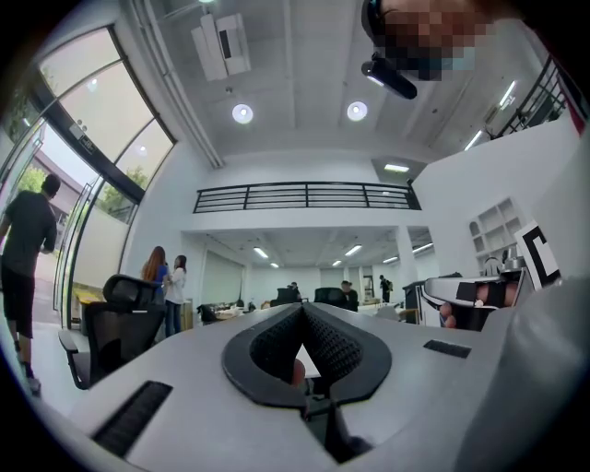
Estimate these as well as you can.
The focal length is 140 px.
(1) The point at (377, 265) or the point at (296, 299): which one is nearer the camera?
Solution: The point at (296, 299), I think.
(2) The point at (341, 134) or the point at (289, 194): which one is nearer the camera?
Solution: The point at (289, 194), I think.
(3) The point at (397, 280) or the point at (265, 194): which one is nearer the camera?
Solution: The point at (265, 194), I think.
